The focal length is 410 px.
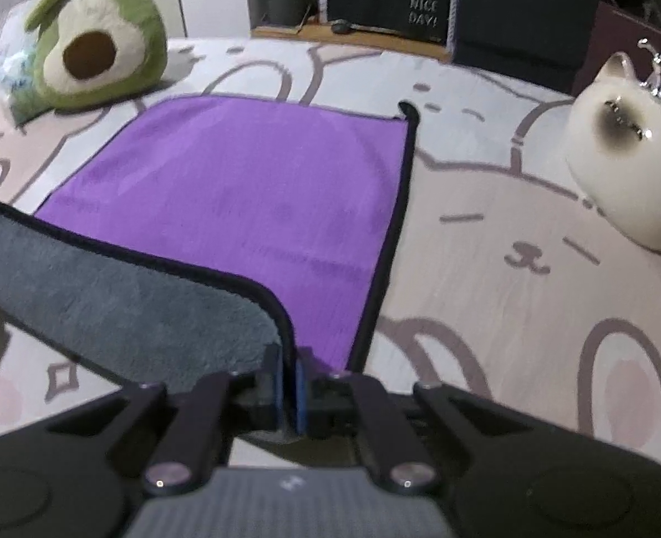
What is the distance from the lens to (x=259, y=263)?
26.0 cm

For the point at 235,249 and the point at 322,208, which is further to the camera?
the point at 322,208

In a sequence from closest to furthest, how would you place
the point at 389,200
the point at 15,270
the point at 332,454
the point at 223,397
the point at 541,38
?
the point at 223,397 < the point at 332,454 < the point at 15,270 < the point at 389,200 < the point at 541,38

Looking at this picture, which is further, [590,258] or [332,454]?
[590,258]

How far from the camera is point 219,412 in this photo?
3.05 inches

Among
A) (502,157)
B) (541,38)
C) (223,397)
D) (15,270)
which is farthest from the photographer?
(541,38)

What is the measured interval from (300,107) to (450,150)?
0.494ft

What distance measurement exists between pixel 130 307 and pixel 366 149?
0.243 meters

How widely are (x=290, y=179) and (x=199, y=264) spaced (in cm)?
10.1

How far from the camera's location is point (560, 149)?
36.3 centimetres

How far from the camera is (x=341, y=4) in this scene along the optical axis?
178.1 cm

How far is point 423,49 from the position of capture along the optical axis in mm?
1778

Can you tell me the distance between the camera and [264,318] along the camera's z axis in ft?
0.488

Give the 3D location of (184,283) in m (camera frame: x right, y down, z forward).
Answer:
(-0.058, 0.006, 0.157)

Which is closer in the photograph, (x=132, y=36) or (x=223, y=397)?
(x=223, y=397)

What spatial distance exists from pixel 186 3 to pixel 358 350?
2373mm

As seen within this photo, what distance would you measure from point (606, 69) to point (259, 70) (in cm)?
38.7

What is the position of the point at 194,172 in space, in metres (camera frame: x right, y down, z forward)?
(-0.110, -0.079, 0.317)

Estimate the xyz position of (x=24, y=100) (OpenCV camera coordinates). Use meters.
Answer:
(-0.384, -0.216, 0.384)

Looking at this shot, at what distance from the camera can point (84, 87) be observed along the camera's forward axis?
382 mm

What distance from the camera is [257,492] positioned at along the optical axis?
0.054 meters

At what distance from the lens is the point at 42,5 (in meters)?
0.325

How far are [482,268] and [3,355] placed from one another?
331 millimetres
